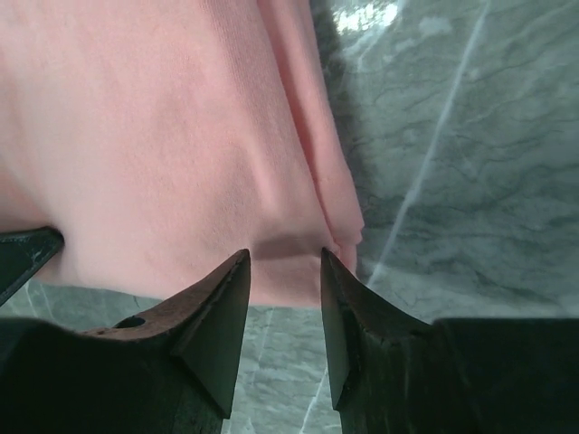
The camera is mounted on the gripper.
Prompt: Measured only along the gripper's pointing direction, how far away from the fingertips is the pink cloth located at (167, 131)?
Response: 4.2 cm

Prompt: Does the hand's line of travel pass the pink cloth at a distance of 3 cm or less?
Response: No

